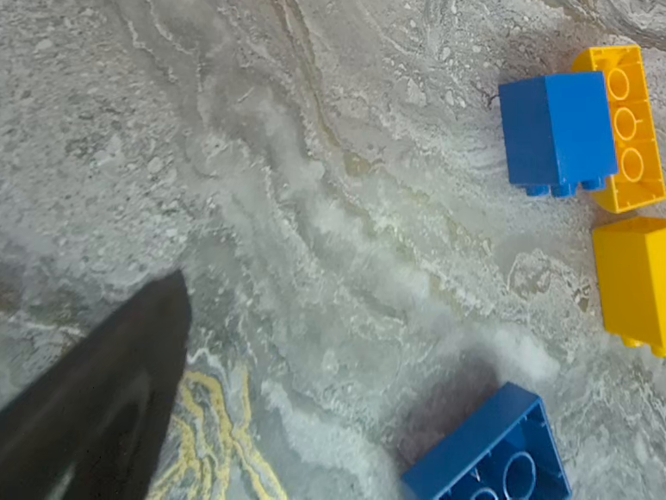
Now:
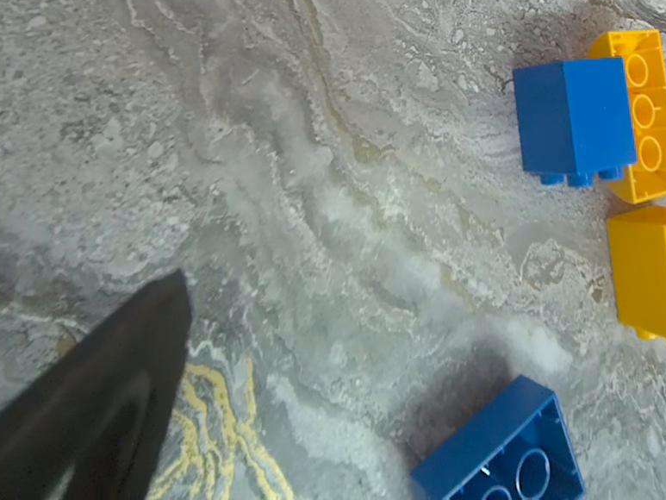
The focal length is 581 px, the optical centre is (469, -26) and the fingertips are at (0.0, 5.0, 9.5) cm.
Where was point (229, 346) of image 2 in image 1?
[225, 354]
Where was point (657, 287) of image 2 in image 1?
[641, 296]
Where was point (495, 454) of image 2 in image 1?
[482, 457]
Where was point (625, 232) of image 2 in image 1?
[608, 241]
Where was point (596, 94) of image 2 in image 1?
[578, 107]
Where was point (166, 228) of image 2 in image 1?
[165, 239]
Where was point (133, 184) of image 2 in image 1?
[133, 197]
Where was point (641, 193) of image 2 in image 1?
[624, 203]
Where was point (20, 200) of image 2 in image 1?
[27, 214]
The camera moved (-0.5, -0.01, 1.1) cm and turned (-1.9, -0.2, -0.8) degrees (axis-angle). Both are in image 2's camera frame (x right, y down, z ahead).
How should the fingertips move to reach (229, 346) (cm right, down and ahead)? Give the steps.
In image 1: (225, 354)
Lens distortion: small
Corrected for the turn = (225, 354) rotated by (1.9, 0.2, 0.8) degrees = (227, 323)
Shift in y = 323 − 346 = -23 px
Pixels from centre = 323 − (-26) = 349 px
Depth = (focal length × move down − pixels from centre × move ahead) ÷ shift = (581 × (-0.01) − 349 × 1.1) ÷ (-23) = (-5.81 − 383.9) ÷ (-23) = -389.71 ÷ (-23) = 16.9 cm
Right of the camera ≈ -7.0 cm
Down from the camera ≈ 10.1 cm
Offset = (right, down, depth) − fingertips = (-7.0, 10.1, 16.9) − (0.0, 5.0, 9.5) = (-7.0, 5.1, 7.4) cm
Between the fingers? no
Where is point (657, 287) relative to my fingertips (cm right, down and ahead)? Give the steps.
In image 1: (641, 296)
Lens distortion: small
Corrected for the turn = (641, 296) rotated by (1.9, 0.2, 0.8) degrees = (636, 274)
Shift in x = 636 − 657 = -21 px
Pixels from centre = 636 − 469 = 167 px
Depth = (focal length × move right − pixels from centre × move ahead) ÷ shift = (581 × (-0.5) − 167 × 1.1) ÷ (-21) = (-290.5 − 183.7) ÷ (-21) = -474.2 ÷ (-21) = 22.6 cm
Right of the camera ≈ 7.4 cm
Down from the camera ≈ 11.4 cm
Offset = (right, down, depth) − fingertips = (7.4, 11.4, 22.6) − (0.0, 5.0, 9.5) = (7.4, 6.4, 13.1) cm
Between the fingers? no
